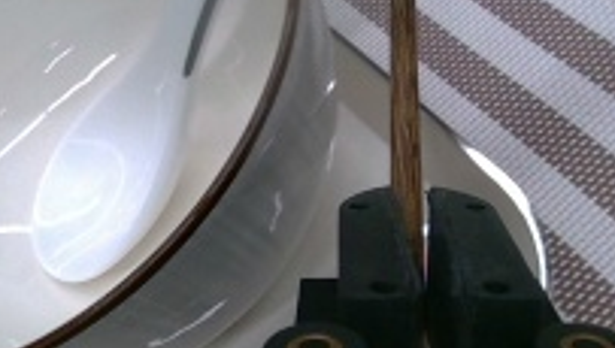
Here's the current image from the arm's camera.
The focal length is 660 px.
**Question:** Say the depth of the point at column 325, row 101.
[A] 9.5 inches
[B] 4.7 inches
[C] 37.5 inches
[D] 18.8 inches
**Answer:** B

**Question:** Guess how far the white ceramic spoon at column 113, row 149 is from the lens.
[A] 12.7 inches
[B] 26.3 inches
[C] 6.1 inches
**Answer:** C

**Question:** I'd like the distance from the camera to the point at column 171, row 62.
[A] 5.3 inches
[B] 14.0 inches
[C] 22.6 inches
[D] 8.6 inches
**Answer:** A

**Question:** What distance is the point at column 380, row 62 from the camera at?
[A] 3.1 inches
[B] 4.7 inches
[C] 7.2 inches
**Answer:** C

